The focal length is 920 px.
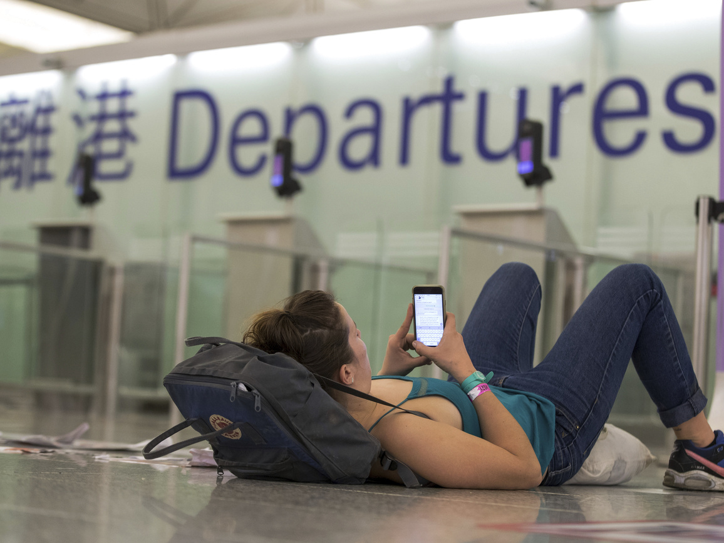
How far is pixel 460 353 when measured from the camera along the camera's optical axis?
1936 millimetres

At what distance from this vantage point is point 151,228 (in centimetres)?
688

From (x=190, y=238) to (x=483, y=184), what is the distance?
260 cm

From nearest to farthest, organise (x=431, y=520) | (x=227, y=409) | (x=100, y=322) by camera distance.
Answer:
(x=431, y=520) → (x=227, y=409) → (x=100, y=322)

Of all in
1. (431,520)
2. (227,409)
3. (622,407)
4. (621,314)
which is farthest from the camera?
(622,407)

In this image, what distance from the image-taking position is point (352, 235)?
5.44 m

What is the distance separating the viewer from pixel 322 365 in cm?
186

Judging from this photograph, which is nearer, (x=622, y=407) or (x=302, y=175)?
(x=622, y=407)

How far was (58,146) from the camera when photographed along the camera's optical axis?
29.2 feet

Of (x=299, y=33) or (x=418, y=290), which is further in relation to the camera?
(x=299, y=33)

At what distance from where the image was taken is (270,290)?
589 cm

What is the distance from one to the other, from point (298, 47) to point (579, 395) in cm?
624

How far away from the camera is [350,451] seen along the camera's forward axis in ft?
5.93

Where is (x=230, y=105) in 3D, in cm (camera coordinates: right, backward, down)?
(-114, -804, -144)

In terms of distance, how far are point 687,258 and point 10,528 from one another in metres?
4.24

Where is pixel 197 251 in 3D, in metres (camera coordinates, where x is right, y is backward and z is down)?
(-0.98, -5.51, -0.12)

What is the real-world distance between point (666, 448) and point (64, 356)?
429 centimetres

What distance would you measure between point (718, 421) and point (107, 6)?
23.4 ft

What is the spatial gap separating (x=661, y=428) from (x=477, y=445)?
3.22 m

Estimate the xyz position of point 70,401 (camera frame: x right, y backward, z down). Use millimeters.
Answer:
(-2159, -6852, 960)

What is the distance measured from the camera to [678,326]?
7.34ft

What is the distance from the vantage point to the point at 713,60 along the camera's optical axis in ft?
20.6

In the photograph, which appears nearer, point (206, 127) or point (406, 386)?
point (406, 386)
